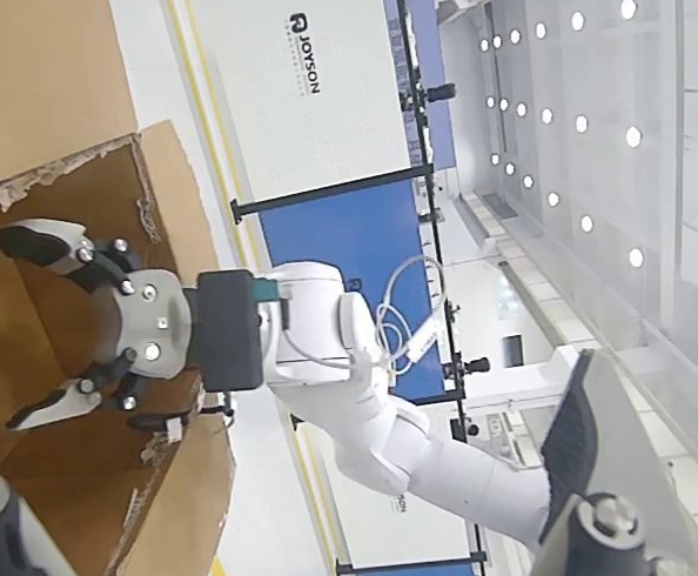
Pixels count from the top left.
Prompt: Is the point at (691, 455) more remote from the camera than the point at (161, 19)?
Response: yes

Prompt: So which is further, the point at (266, 8) or the point at (601, 88)? Tell me briefly.
Response: The point at (601, 88) is farther.

Prompt: Which one's further back, the point at (78, 135) or the point at (287, 80)? Tell me briefly.
Response: The point at (287, 80) is further.

Prompt: How much distance separates the camera from the point at (534, 320)? No need to be exact. Tell me briefly.
Response: Depth: 7.7 meters.

